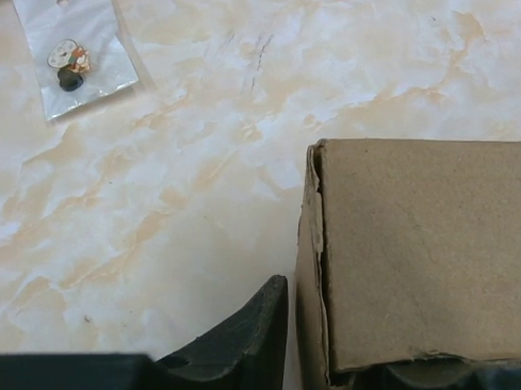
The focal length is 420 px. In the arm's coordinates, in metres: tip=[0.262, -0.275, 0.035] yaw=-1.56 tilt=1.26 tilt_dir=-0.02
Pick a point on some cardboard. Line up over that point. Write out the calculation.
Cardboard: pixel (473, 252)
Spot straight below the gripper: (312, 285)
Error right in the picture: about 0.025 m
Error up in the picture: about -0.013 m (measured in the arm's xy plane; from this camera angle, the point appears above the landing spot)
Picture right, in the arm's axes = (cos(yaw), sin(yaw)) = (cos(-1.56), sin(-1.56)) = (0.011, -1.000)
Picture up, in the arm's axes = (-sin(yaw), cos(yaw)) = (1.000, 0.011)
Move = error right * picture right + error up * picture up = 0.025 * (0.011, -1.000) + (-0.013) * (1.000, 0.011) = (-0.013, -0.025) m
New position = tip + move = (0.262, -0.275) + (-0.013, -0.025) = (0.249, -0.300) m
Length of the move = sqrt((-0.013)^2 + (-0.025)^2) = 0.028 m
Lined up to begin with (within 0.02 m)? 0.028 >= 0.02, so no
